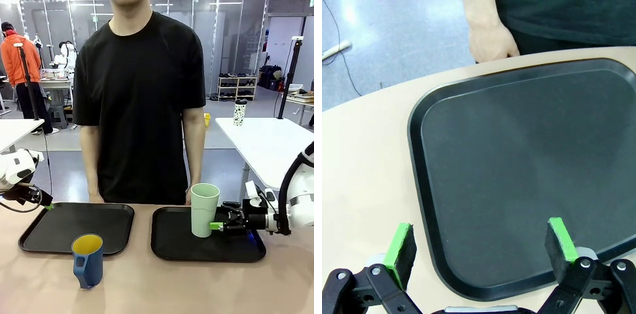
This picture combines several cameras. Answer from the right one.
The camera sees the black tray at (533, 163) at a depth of 274 mm.
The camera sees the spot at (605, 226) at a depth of 252 mm.
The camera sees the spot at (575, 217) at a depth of 256 mm.
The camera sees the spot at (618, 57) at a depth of 316 mm.
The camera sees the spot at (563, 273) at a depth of 102 mm.
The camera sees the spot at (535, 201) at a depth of 263 mm.
